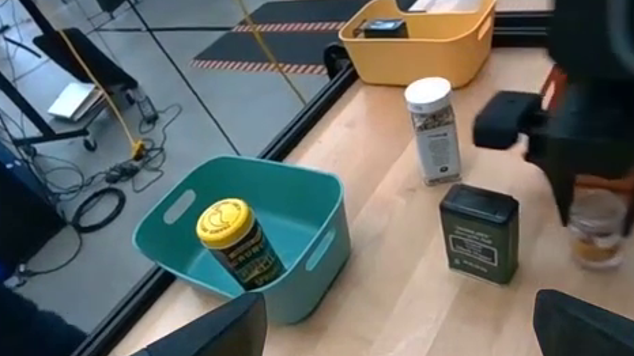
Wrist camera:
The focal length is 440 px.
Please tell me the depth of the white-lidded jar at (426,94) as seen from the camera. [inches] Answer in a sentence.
The camera is separated from the white-lidded jar at (426,94) by 16.7 in.
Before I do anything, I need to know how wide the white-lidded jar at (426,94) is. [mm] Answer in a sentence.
To grasp the white-lidded jar at (426,94), the gripper must open about 41 mm.
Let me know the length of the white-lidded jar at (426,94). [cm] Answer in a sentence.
The true length of the white-lidded jar at (426,94), not its pixel size, is 11.2 cm.
